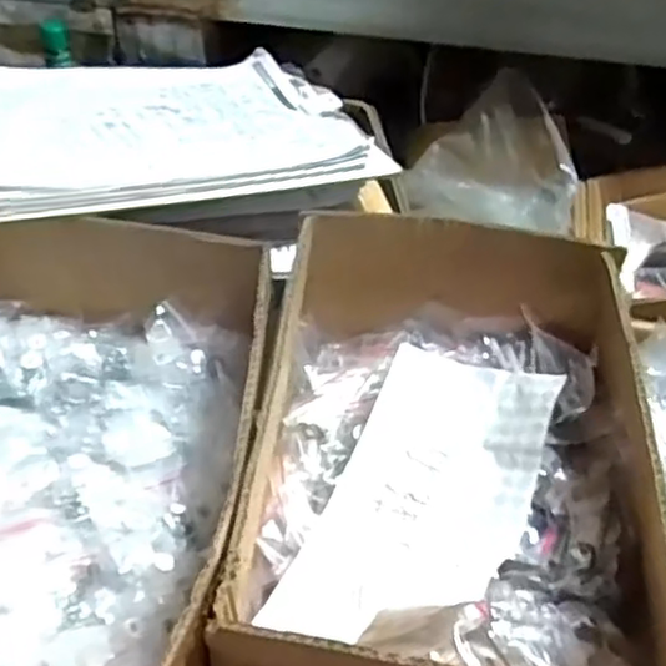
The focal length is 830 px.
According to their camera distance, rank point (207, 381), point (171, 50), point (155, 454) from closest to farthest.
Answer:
1. point (155, 454)
2. point (207, 381)
3. point (171, 50)

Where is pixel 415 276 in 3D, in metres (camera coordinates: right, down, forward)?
(0.061, -0.042, 0.608)

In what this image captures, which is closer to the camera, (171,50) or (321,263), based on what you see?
(321,263)

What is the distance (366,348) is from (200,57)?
339 millimetres

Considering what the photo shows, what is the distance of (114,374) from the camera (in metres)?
0.58

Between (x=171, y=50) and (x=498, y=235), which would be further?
(x=171, y=50)

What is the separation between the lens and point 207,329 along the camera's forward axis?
0.59m

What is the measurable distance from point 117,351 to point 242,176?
0.15 meters

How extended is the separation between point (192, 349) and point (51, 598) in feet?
0.61

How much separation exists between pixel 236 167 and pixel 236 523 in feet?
0.97

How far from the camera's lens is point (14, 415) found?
0.57m

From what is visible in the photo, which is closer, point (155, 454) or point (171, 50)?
point (155, 454)

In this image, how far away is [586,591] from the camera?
0.47 m

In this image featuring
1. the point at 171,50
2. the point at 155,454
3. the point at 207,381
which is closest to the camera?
the point at 155,454

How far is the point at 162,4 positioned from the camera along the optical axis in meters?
0.76

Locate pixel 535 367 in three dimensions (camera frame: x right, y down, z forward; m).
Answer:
(0.152, 0.026, 0.615)

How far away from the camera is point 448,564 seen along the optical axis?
46.4cm

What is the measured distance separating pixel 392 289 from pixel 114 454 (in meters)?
0.23

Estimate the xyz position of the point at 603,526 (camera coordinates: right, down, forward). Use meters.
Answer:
(0.167, 0.120, 0.503)

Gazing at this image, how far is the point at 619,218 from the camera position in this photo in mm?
836

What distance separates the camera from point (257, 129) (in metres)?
0.68

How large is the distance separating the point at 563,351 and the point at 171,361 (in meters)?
0.27

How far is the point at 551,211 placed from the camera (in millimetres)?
799
